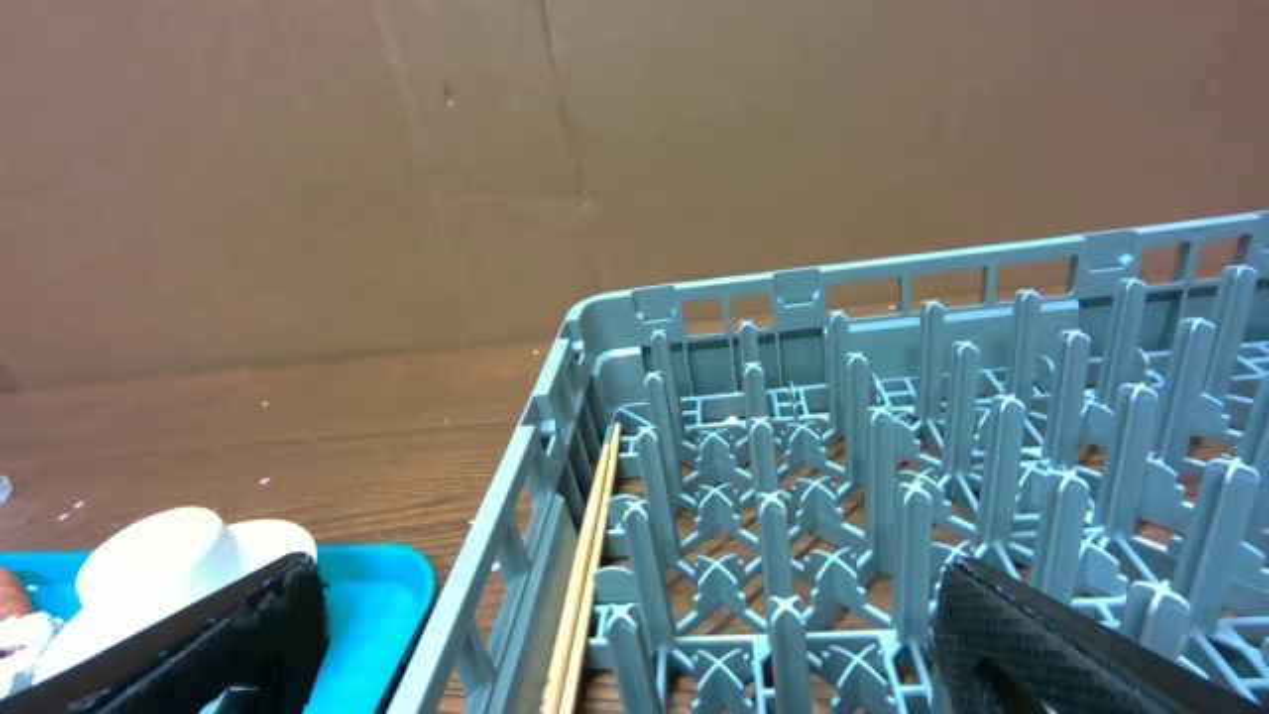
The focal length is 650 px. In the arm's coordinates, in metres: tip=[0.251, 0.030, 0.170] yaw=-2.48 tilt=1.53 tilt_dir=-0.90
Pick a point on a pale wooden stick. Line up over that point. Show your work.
Pale wooden stick: pixel (597, 502)
Where the gripper would land: below the image
Offset right in the image ≈ -0.045 m
Offset up in the image ≈ 0.211 m
Image right, in the arm's axes = (cos(yaw), sin(yaw)) = (cos(-2.48), sin(-2.48)) = (-0.789, -0.614)
Image up, in the arm's axes = (-sin(yaw), cos(yaw)) = (0.614, -0.789)
Move = offset right × image right + offset up × image up = -0.045 × (-0.789, -0.614) + 0.211 × (0.614, -0.789) = (0.165, -0.139) m
New position = tip + move = (0.251, 0.030) + (0.165, -0.139) = (0.416, -0.109) m
Length of the move = √(0.165² + (-0.139)²) = 0.216 m
Lined up before moving (within 0.02 m)? 0.216 ≥ 0.02, so no
